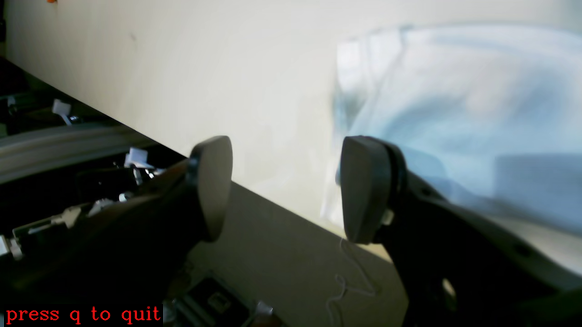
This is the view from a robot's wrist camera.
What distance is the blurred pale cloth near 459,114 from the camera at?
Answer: About 13.5 cm.
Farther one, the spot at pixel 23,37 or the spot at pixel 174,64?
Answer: The spot at pixel 23,37 is further.
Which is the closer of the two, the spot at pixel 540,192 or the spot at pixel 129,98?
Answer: The spot at pixel 540,192, it seems.
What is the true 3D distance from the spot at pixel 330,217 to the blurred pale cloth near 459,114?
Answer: Close to 12.2 cm.
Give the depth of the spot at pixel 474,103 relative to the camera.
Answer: It's about 13.0 cm away.
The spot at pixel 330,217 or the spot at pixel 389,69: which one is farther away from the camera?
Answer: Probably the spot at pixel 330,217.
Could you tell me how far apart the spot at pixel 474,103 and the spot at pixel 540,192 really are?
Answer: Somewhere around 5.7 cm.
